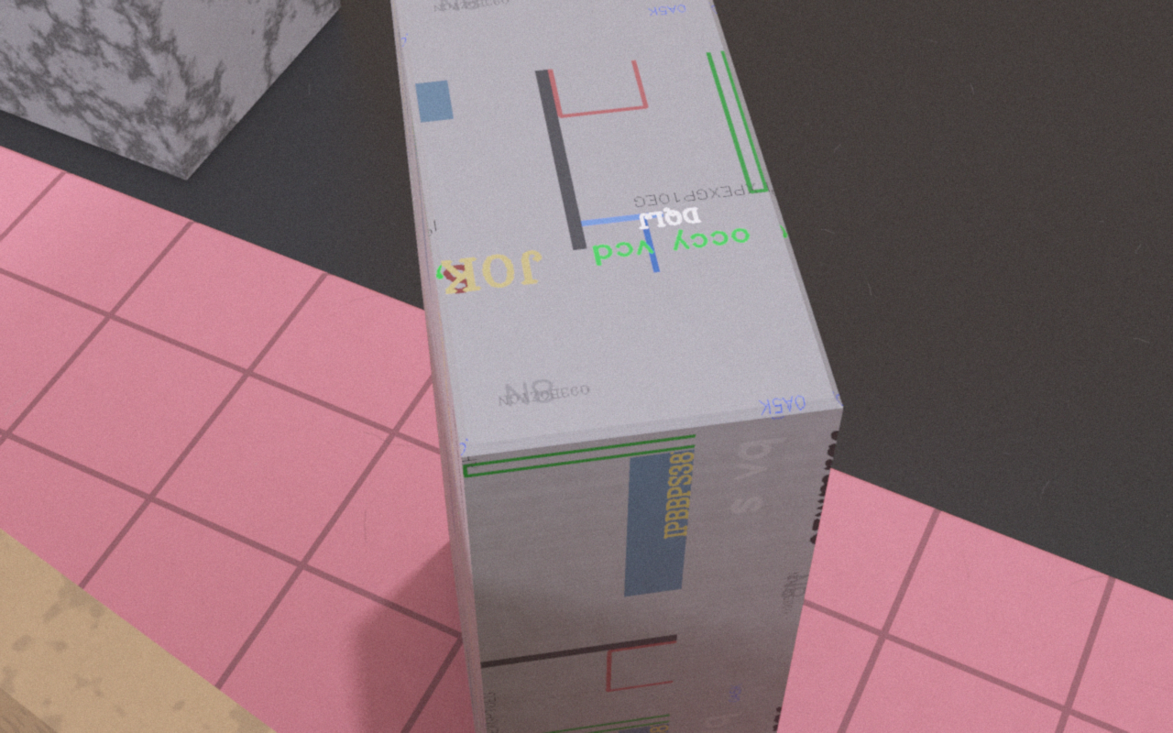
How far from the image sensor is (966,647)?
0.34m

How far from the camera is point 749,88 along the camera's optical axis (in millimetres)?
1615

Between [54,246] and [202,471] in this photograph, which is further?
[54,246]

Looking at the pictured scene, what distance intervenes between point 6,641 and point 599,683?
80mm

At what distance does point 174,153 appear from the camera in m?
1.51

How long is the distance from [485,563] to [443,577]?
0.17 meters

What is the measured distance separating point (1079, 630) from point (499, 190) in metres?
0.20

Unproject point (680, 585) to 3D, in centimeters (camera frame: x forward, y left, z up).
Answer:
(18.9, -1.0, -2.4)

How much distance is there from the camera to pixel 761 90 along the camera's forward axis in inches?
63.52

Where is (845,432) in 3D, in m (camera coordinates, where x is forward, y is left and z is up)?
(1.365, -0.207, -0.053)

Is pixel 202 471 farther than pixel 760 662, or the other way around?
pixel 202 471

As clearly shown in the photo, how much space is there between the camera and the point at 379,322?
0.39 meters

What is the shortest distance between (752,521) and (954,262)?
1.34m

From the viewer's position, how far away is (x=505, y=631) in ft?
0.63

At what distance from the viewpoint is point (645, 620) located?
19.4 cm

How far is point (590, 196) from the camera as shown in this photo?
18.4 centimetres

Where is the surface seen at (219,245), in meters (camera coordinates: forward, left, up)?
(0.402, 0.087, 0.029)

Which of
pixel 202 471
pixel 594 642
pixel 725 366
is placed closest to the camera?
pixel 725 366

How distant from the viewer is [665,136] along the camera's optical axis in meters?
0.19

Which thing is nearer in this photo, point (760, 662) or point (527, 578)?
point (527, 578)

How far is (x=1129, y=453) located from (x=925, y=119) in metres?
0.40

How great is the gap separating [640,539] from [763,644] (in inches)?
1.24

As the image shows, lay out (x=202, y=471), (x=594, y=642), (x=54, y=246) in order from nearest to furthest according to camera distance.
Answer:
1. (x=594, y=642)
2. (x=202, y=471)
3. (x=54, y=246)
